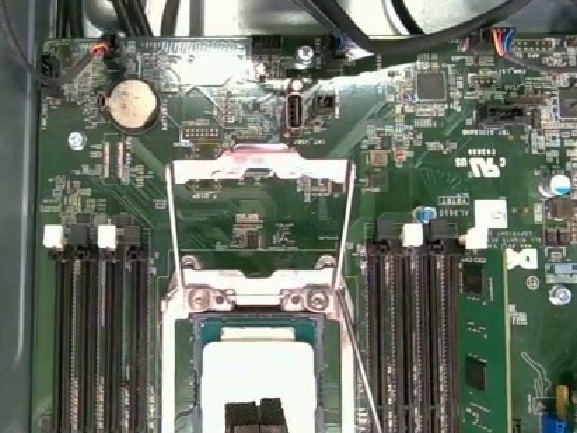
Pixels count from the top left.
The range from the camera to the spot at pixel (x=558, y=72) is 23.9 centimetres.
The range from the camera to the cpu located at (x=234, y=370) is 21.3 centimetres.
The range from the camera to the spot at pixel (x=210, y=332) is 21.5 centimetres.
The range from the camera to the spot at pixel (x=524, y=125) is 23.8 centimetres.
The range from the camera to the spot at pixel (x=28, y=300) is 21.1 centimetres.
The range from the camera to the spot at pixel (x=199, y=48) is 22.8 centimetres.
